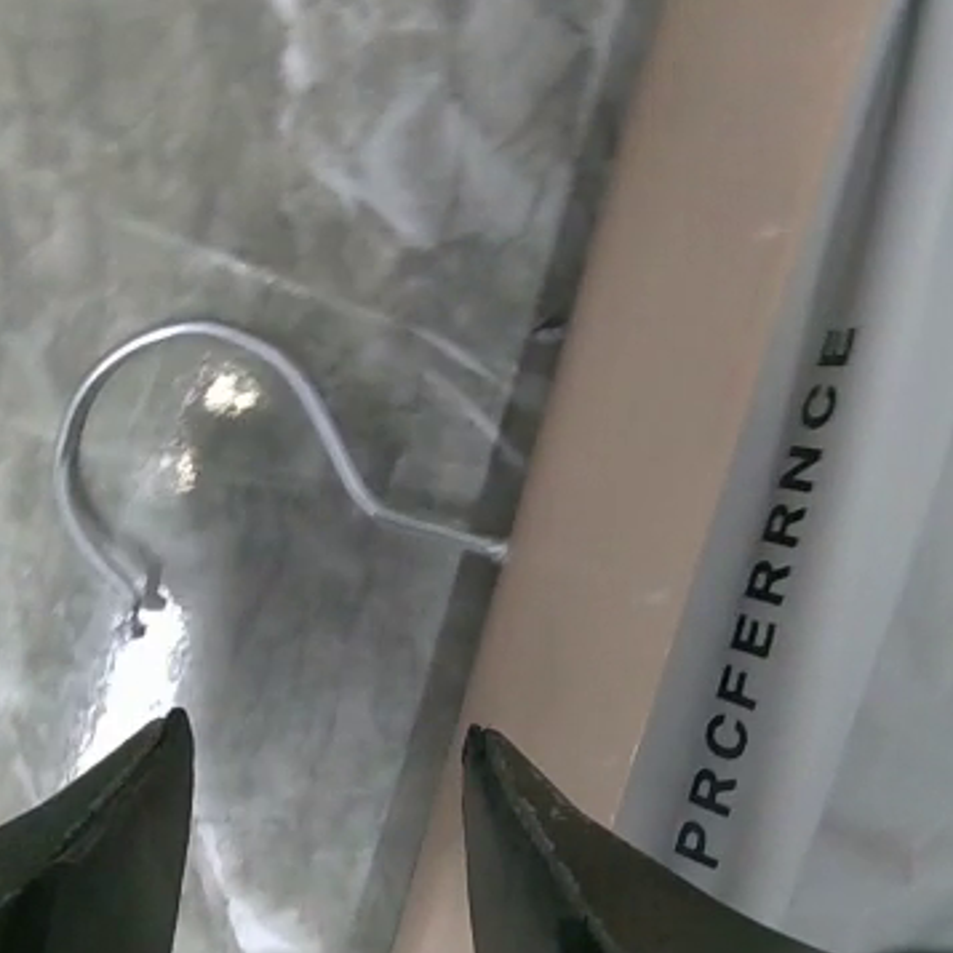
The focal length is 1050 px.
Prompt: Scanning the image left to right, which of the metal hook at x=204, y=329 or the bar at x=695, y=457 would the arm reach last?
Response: the bar

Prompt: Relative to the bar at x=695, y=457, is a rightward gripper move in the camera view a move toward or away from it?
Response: toward

